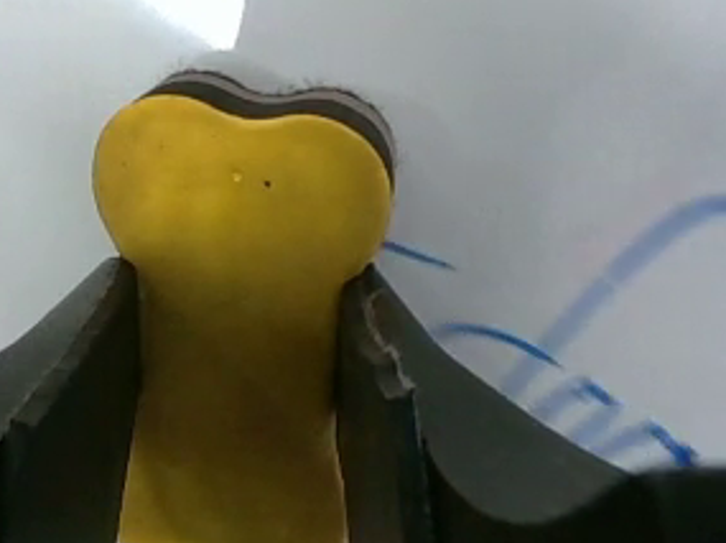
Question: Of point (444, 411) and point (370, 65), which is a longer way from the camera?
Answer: Point (370, 65)

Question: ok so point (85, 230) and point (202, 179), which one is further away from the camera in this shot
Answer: Point (85, 230)

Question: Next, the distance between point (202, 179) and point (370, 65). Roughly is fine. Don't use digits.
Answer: Thirty-seven millimetres

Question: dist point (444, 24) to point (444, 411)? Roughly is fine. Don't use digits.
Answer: Seventy-four millimetres

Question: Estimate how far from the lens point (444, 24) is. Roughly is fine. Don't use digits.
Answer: One hundred forty-eight millimetres

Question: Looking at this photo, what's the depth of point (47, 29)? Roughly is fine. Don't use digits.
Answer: One hundred forty-nine millimetres

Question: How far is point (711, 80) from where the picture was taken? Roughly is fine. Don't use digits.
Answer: One hundred fifty-four millimetres

